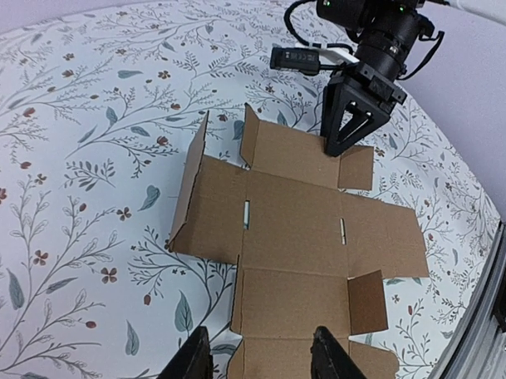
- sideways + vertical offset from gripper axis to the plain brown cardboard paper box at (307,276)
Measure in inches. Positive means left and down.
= -1.6, 3.4
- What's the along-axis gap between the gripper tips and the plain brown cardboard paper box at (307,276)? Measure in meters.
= 0.134
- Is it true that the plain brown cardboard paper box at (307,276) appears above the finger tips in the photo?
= yes
